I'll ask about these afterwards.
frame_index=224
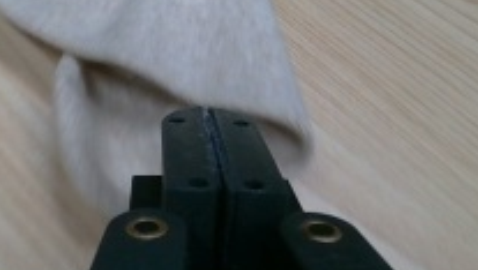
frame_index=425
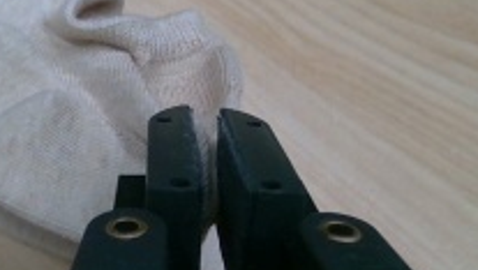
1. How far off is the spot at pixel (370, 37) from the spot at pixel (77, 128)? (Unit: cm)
13.7 cm.
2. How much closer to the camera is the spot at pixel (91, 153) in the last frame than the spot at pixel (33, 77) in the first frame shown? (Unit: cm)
4.7 cm.
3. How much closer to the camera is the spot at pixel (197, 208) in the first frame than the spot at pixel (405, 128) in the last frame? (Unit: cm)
10.3 cm.
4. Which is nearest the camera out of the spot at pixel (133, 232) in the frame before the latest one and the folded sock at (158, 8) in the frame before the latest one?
The spot at pixel (133, 232) in the frame before the latest one.
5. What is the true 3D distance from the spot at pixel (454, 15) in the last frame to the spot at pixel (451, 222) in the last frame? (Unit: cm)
9.8 cm.
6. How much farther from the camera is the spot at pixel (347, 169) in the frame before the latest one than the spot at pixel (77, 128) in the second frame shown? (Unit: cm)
5.8 cm.
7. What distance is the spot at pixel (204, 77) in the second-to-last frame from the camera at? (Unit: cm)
13.2 cm.
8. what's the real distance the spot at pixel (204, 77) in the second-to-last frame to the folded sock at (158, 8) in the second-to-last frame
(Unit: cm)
2.6 cm.
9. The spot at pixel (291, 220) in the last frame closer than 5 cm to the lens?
No.
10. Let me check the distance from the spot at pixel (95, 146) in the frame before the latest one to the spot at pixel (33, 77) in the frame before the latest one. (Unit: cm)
3.7 cm.
